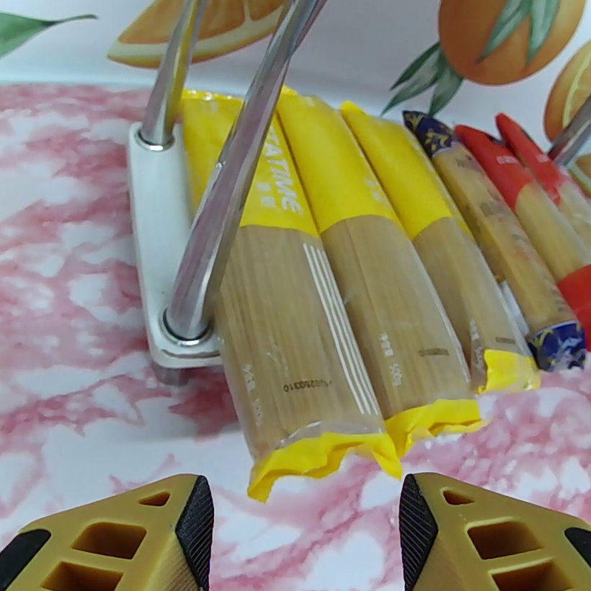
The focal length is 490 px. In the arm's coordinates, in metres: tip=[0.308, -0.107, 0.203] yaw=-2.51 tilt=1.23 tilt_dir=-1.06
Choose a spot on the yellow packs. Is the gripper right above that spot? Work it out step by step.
Yellow packs: at (346, 288)
Where the gripper would land: (169, 558)
Gap right in the image ≈ 0.078 m
Gap up in the image ≈ 0.149 m
Image right, in the arm's axes = (cos(yaw), sin(yaw)) = (cos(-2.51), sin(-2.51)) = (-0.807, -0.590)
Image up, in the arm's axes = (-sin(yaw), cos(yaw)) = (0.590, -0.807)
Move = gap right × image right + gap up × image up = 0.078 × (-0.807, -0.590) + 0.149 × (0.590, -0.807) = (0.025, -0.166) m
Target = tip + move = (0.308, -0.107) + (0.025, -0.166) = (0.333, -0.273) m
Distance to move = √(0.025² + (-0.166)²) = 0.168 m
Lined up (within 0.02 m)? 0.168 ≥ 0.02, so no
